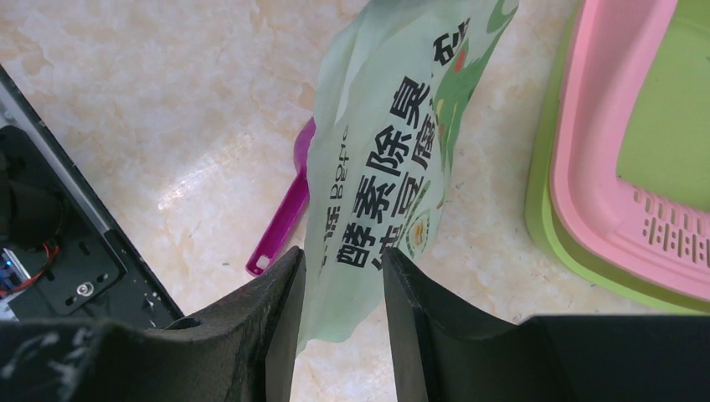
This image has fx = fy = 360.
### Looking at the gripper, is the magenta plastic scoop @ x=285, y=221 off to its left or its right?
For the magenta plastic scoop @ x=285, y=221, it's left.

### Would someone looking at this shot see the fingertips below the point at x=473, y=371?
No.

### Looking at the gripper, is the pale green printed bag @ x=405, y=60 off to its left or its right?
For the pale green printed bag @ x=405, y=60, it's right.

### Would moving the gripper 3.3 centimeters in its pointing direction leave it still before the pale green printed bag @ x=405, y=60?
Yes

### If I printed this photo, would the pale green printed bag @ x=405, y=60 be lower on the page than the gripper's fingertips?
No.

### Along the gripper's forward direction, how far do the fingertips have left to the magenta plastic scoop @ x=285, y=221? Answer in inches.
Roughly 5.8 inches.

